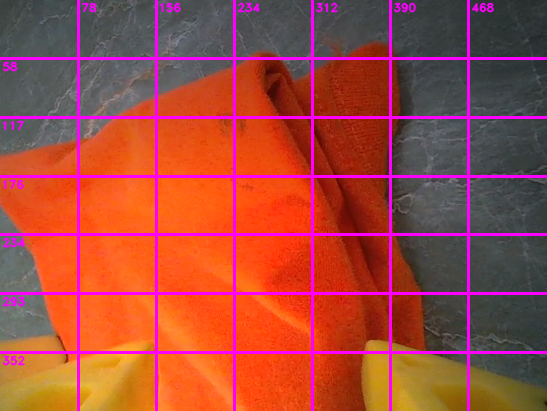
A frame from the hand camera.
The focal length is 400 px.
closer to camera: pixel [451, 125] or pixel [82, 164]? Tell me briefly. The nearer one is pixel [451, 125].
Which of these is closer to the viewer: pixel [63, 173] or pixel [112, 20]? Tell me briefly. Pixel [63, 173] sits closer.
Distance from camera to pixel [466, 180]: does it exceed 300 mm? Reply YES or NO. NO.
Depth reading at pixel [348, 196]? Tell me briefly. Somewhere near 127 mm.
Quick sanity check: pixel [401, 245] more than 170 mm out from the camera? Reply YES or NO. NO.
